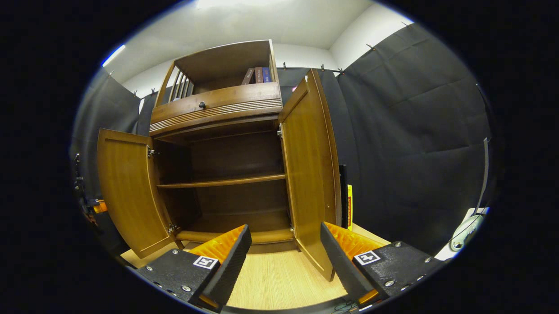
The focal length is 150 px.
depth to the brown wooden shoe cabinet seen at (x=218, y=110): 46.9 centimetres.
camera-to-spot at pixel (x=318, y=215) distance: 26.2 centimetres.
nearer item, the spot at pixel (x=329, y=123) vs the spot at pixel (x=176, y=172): The spot at pixel (x=329, y=123).
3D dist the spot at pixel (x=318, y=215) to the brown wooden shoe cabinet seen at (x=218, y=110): 49.5 centimetres.
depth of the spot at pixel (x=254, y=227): 61.4 centimetres.
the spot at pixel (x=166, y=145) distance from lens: 54.0 centimetres.
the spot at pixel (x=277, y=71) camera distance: 113.4 centimetres.
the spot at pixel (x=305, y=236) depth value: 36.6 centimetres.
